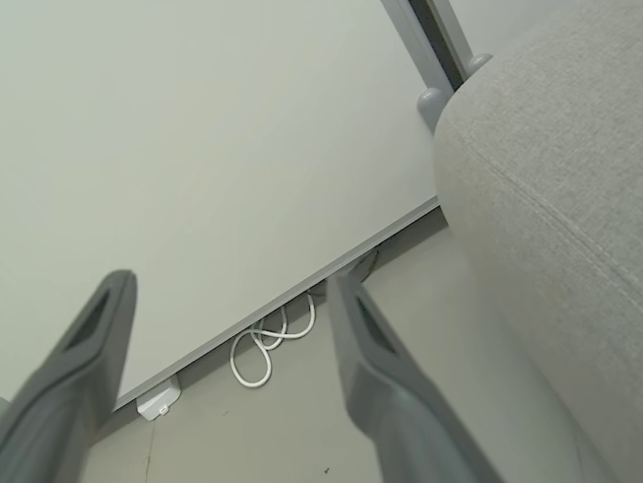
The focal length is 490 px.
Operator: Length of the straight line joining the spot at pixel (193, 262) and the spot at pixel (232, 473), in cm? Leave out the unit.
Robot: 34.1
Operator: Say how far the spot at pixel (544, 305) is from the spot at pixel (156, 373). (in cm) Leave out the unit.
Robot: 75.2
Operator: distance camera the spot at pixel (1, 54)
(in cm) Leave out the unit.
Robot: 57.0
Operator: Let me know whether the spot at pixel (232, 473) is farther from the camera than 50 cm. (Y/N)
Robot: Y
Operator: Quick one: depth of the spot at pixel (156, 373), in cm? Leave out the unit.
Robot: 87.8
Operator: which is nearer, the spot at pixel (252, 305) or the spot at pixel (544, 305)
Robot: spot at pixel (544, 305)
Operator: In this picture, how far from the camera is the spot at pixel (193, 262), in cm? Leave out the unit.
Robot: 78.1
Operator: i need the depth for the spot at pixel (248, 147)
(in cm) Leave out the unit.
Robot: 70.9
